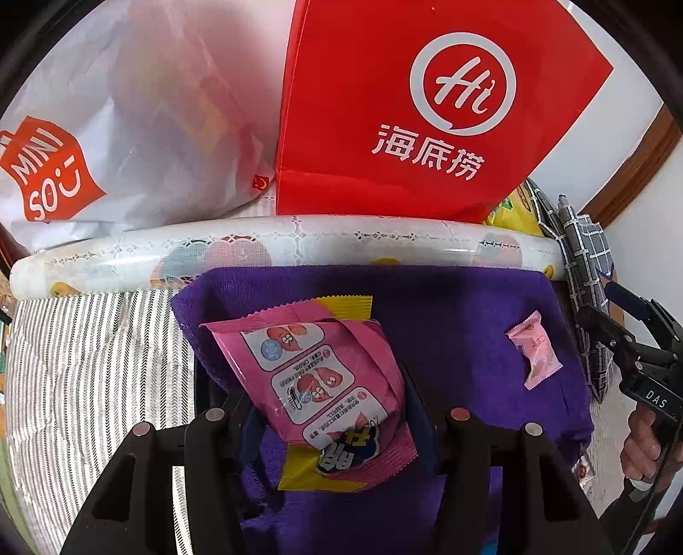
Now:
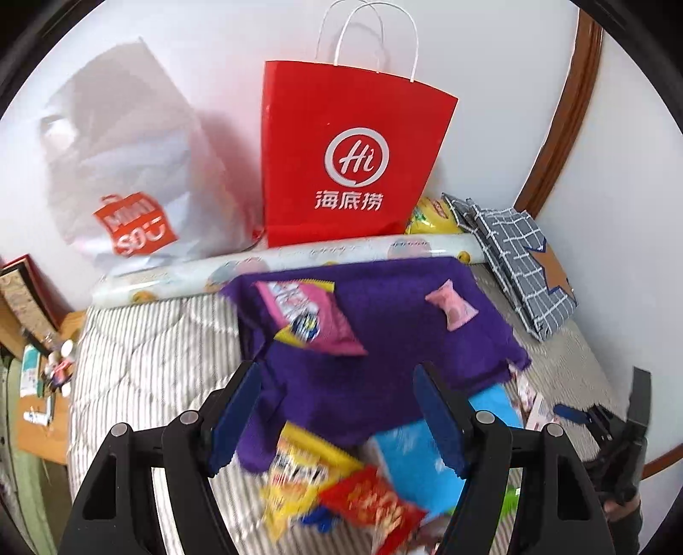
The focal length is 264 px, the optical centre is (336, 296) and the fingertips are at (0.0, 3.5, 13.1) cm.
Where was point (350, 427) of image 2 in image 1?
out of view
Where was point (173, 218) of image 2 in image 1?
[89, 157]
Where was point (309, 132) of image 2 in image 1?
[391, 18]
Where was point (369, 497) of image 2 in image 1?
out of view
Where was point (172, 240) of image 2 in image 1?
[97, 197]
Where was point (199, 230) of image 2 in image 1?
[142, 177]
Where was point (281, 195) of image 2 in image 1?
[314, 117]
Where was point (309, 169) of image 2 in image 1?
[376, 83]
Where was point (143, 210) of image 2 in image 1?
[50, 147]
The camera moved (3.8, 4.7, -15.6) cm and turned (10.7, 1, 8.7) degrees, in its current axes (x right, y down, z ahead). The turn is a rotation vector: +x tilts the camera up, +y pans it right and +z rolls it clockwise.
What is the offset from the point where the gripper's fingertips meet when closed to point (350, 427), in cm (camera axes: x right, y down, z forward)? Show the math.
Same point in image 1: out of view, so can't triangulate
Depth by eye: about 22.5 cm
Right of the camera: about 1.3 cm
Down from the camera: about 12.3 cm
From the fingertips = (right, down, depth) - fingertips = (1.3, 12.3, 22.5) - (0.0, 3.5, 13.1) = (1.3, 8.8, 9.4) cm
Would the fingertips close on that exact spot? no
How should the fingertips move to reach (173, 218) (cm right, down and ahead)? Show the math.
Same point in image 1: (89, 157)
Lens distortion: too large to triangulate
Depth by eye: about 24.3 cm
Right of the camera: about -18.3 cm
Down from the camera: about -8.7 cm
From the fingertips = (right, down, depth) - fingertips = (-18.3, -8.7, 24.3) - (0.0, 3.5, 13.1) = (-18.3, -12.2, 11.2) cm
Would the fingertips close on that exact spot? no
